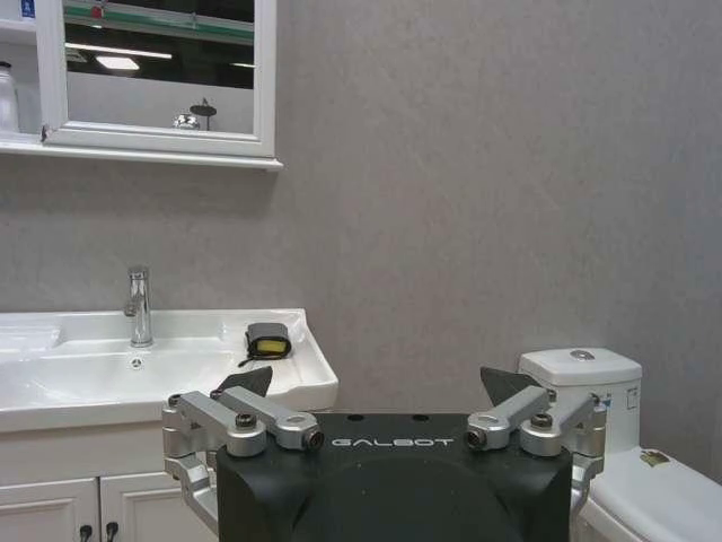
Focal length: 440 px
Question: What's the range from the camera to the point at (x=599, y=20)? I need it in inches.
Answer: 51.0 in

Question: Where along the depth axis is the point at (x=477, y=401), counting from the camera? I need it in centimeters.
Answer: 140.4 cm

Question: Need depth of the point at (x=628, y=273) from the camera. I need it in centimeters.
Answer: 146.2 cm

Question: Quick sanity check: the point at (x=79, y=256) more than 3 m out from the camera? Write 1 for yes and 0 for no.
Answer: 0

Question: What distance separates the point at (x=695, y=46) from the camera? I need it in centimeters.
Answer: 138.1 cm

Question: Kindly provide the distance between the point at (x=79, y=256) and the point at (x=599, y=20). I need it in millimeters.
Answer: 1589 mm

